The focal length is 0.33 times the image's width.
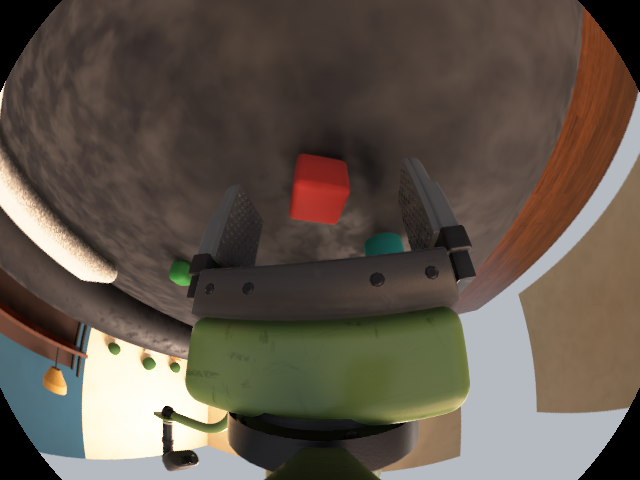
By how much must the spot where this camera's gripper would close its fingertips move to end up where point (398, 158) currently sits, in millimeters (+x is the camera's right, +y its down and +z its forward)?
(54, -28, 7)

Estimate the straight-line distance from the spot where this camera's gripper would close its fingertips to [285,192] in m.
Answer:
0.05

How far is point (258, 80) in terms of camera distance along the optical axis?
0.09 metres

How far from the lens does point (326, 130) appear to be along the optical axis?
12.1 cm

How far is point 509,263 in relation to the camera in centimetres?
201.9

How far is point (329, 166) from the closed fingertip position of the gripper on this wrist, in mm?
18

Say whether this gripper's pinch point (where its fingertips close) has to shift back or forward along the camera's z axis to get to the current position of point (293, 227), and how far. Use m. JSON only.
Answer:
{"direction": "forward", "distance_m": 0.073}

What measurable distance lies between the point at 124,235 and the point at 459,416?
4496 mm

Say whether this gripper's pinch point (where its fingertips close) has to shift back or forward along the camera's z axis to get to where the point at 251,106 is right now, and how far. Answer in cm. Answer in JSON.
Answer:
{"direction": "back", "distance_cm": 2.3}

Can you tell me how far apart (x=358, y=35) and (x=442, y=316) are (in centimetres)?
12.8

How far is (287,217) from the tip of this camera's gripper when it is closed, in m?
0.07

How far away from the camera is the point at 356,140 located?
12.6cm

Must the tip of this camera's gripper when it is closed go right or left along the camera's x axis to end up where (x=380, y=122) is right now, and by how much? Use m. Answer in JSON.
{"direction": "right", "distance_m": 0.036}

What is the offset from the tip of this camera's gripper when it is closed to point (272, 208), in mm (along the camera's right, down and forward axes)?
(-43, 2, 51)

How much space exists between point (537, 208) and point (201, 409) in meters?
5.91

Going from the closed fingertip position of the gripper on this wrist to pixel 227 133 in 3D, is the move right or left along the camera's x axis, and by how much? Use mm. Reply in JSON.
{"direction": "left", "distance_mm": 63}

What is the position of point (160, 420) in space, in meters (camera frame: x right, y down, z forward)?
(-2.586, 2.927, 1.823)

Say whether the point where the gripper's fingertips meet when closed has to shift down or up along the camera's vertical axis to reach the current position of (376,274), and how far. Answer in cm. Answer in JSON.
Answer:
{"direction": "down", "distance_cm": 4.0}

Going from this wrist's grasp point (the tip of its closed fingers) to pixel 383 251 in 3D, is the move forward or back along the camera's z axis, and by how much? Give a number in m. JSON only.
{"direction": "forward", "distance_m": 0.067}

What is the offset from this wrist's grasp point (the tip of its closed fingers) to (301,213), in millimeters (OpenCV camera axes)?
(-14, 12, 7)
